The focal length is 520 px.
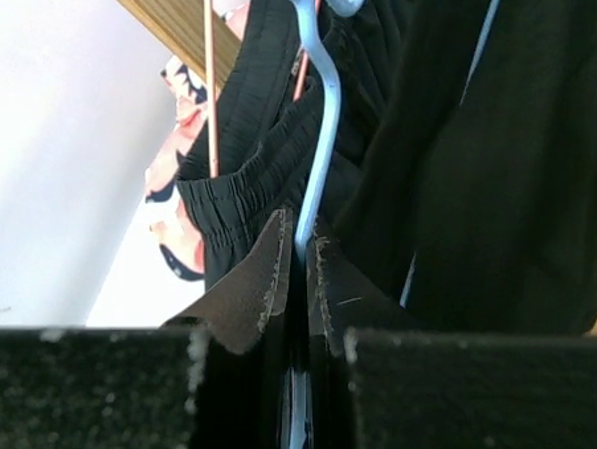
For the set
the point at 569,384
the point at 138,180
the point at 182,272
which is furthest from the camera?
the point at 138,180

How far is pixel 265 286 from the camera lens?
104 mm

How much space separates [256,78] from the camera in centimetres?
34.8

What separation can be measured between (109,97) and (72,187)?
176 millimetres

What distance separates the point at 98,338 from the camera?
37 mm

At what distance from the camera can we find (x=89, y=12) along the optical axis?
33.66 inches

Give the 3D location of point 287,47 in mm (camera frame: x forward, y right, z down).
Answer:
(354, -7, -125)

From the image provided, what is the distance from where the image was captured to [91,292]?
36.05 inches

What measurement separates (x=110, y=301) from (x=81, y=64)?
41.0 cm

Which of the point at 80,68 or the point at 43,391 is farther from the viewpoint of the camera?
the point at 80,68

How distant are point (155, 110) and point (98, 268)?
12.56 inches

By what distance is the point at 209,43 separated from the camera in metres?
0.396

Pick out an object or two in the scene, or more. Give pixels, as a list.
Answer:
- blue hanger wire (327, 134)

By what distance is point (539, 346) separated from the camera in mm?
34

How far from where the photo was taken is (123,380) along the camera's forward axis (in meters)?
0.036

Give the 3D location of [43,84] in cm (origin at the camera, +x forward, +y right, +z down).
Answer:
(80.1, -40.5, -22.3)

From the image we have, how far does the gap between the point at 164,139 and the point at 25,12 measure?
1.091 ft

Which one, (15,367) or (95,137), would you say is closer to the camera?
(15,367)
